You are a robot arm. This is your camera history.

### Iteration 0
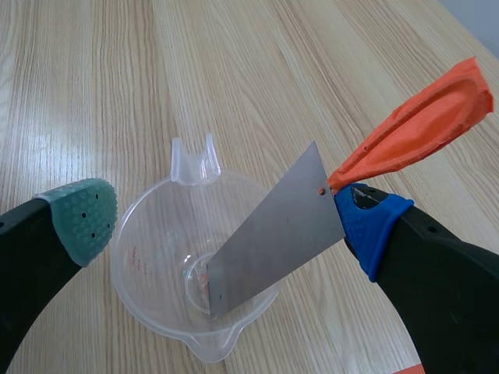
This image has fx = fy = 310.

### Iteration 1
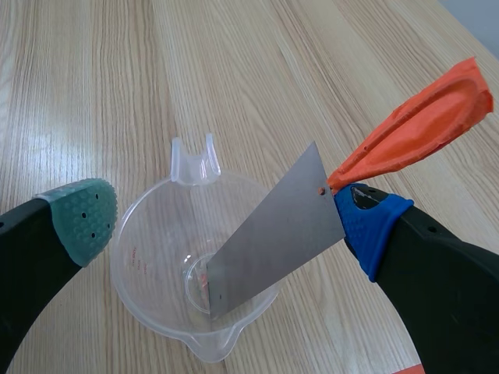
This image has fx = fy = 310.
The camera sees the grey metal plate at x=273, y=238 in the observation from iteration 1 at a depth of 14 centimetres.
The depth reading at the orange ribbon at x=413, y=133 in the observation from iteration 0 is 9 centimetres.
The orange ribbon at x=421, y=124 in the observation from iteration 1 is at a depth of 9 centimetres.
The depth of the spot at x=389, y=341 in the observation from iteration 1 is 22 centimetres.
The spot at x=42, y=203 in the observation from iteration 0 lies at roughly 8 centimetres from the camera.
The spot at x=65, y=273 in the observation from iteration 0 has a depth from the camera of 9 centimetres.
